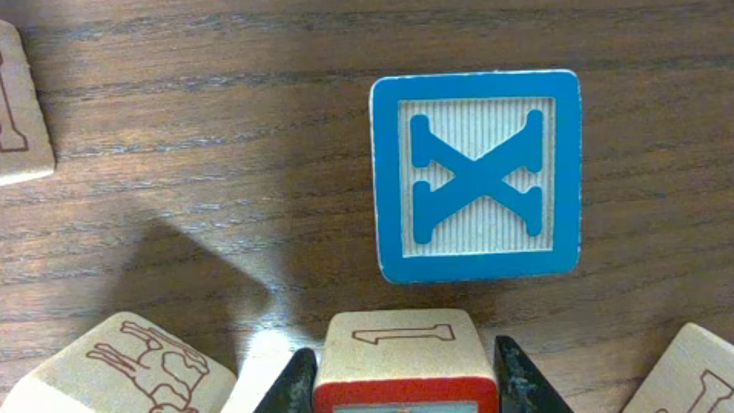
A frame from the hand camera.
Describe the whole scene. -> Several toy blocks are spread over a dark wood-grain surface, seen from above. One block shows a blue X in a blue frame, while paler blocks with outlined drawings and markings sit around the edges, some cut off by the frame. At the bottom, black gripper fingers are on either side of a block with a red-edged side.
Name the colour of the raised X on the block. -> The raised X is blue.
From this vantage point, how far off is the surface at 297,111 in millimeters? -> 101 mm
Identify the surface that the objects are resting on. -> A dark brown wood-grain surface
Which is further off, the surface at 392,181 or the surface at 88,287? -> The surface at 88,287
